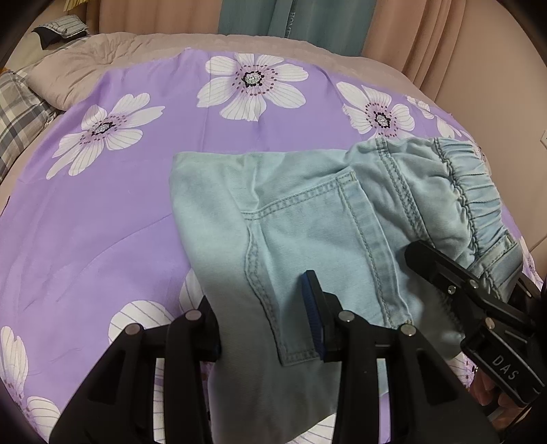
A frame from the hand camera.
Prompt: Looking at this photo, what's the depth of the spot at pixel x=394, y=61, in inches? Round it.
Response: Its depth is about 33 in.

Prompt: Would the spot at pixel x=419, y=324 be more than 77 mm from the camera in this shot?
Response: Yep

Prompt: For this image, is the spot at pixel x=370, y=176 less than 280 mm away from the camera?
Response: Yep

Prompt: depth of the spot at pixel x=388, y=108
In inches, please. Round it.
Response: The camera is 15 in from the spot at pixel x=388, y=108.

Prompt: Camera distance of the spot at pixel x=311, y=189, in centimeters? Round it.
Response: About 13 cm.

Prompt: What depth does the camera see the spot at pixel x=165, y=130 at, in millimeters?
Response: Roughly 279 mm from the viewpoint.

